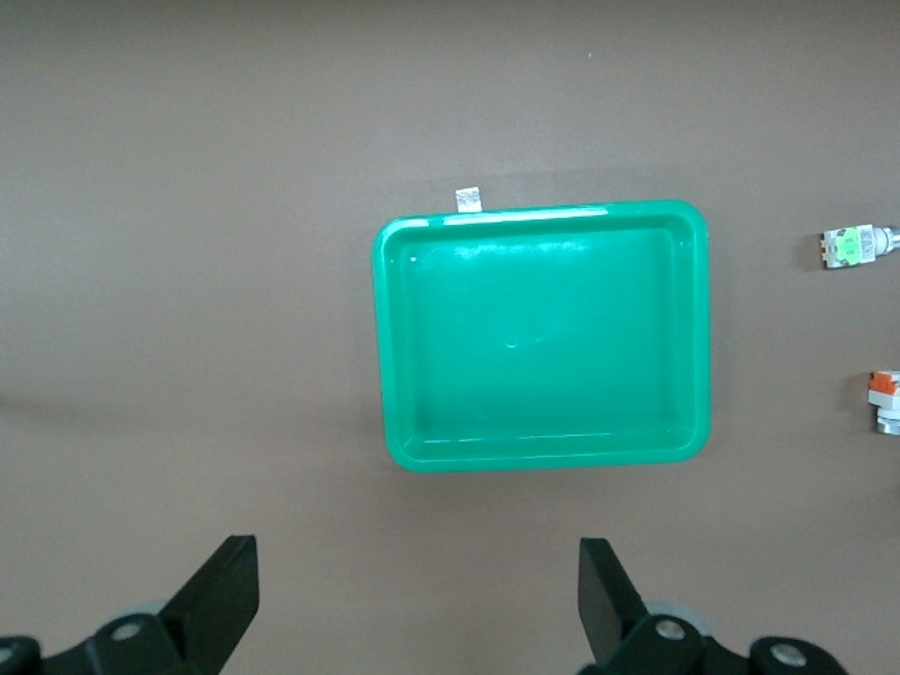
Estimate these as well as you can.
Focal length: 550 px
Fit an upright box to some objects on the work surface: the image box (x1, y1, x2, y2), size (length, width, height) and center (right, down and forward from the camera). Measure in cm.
- green plastic tray: [373, 201, 710, 472]; [32.6, 26.1, 4.1]; [9.5, 0.2, 55.7] cm

